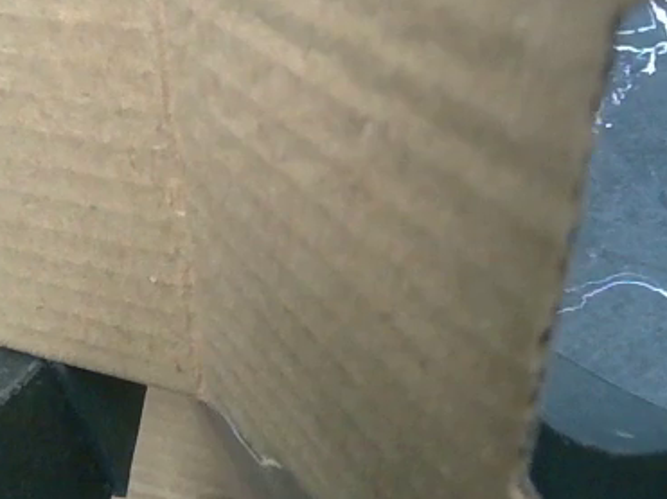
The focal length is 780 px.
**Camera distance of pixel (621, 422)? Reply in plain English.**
Along the camera's viewing axis, pixel (621, 422) is 0.073 m out.

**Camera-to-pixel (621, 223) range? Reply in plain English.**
The camera sees pixel (621, 223) at a depth of 0.220 m.

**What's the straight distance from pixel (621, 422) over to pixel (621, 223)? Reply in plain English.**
A string stretched from pixel (621, 422) to pixel (621, 223) would measure 0.159 m.

